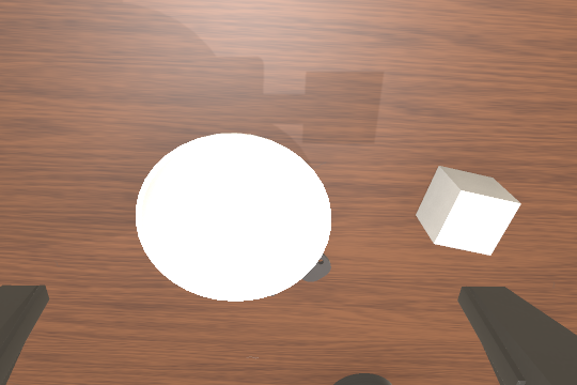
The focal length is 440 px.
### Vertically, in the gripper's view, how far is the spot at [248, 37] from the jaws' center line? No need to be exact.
3 centimetres up

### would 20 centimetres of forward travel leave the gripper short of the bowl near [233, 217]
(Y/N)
N

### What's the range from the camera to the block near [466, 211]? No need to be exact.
24 centimetres

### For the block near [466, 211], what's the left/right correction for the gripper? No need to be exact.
11 centimetres to the right

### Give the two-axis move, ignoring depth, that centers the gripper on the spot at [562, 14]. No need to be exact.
16 centimetres to the right and 4 centimetres up

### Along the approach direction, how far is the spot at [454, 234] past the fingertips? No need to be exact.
12 centimetres

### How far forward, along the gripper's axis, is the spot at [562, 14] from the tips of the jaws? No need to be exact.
16 centimetres

